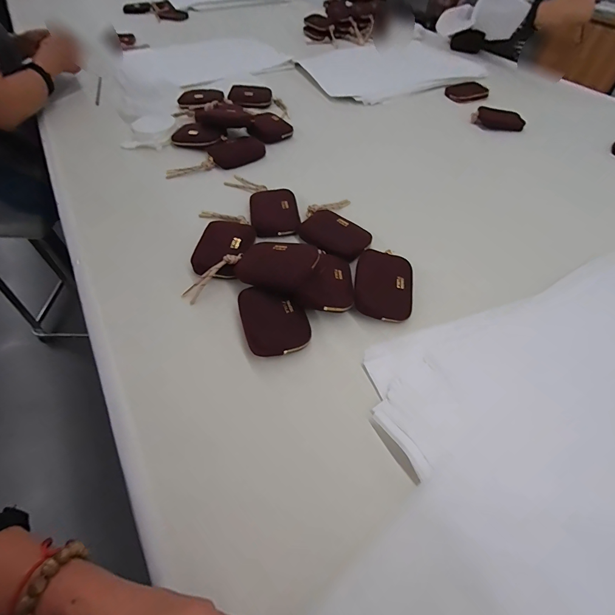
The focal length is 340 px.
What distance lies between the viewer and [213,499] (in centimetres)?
36.6

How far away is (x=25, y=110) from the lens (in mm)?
780

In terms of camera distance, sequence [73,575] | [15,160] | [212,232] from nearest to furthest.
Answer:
[73,575], [212,232], [15,160]

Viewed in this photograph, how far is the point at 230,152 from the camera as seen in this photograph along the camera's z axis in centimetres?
71.2

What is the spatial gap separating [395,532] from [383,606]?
54mm

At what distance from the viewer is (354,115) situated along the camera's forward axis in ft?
2.886

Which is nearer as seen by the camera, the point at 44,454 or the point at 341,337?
the point at 341,337

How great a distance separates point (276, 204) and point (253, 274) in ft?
0.556

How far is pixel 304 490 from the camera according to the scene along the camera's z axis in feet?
1.189

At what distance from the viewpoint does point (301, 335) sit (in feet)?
1.443

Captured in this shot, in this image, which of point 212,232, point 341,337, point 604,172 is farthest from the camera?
point 604,172

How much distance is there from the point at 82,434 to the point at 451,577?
152.9 cm

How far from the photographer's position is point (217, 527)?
1.151 feet

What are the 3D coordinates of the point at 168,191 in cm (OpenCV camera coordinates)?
(-26.7, -22.1, 65.3)

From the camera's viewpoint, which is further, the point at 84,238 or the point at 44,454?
the point at 44,454

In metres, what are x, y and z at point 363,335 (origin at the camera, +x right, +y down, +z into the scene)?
(0.075, 0.037, 0.455)

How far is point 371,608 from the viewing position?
0.907ft

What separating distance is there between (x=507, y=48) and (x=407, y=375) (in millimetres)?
1319

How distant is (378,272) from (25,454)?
5.601 feet

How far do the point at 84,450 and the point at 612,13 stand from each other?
3.250 meters

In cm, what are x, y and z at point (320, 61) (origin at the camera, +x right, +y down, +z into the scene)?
(4.3, -81.9, 113.4)

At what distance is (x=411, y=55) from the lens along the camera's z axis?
3.959 feet

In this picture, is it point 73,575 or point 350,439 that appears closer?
point 73,575
